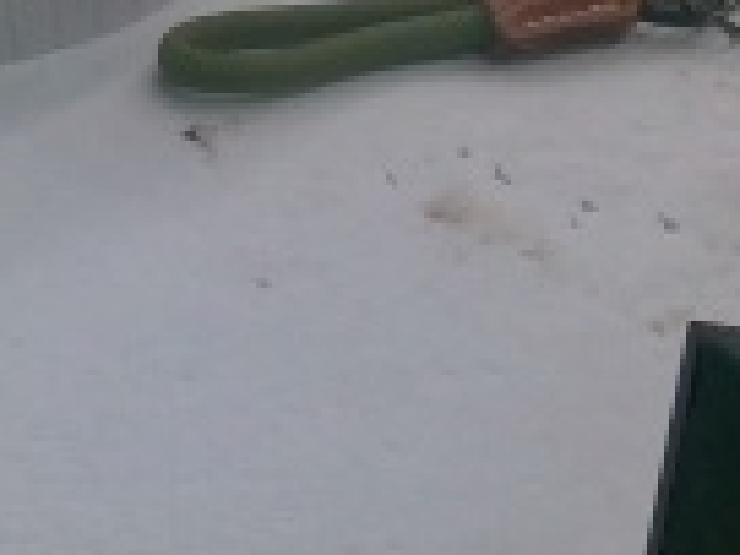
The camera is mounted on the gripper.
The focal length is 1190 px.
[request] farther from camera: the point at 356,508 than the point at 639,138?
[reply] No.
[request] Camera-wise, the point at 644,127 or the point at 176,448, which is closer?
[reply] point at 176,448
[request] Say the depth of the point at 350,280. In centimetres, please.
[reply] 21.1
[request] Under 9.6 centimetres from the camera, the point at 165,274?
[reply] No.
